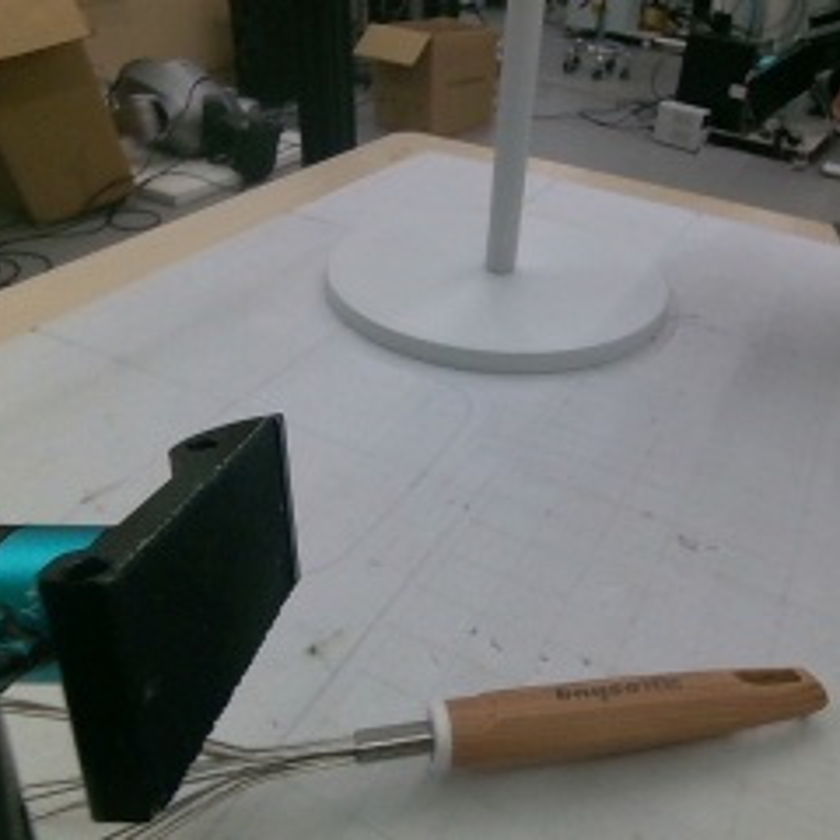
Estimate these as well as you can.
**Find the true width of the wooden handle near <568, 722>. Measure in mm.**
19 millimetres

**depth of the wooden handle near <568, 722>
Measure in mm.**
209 millimetres

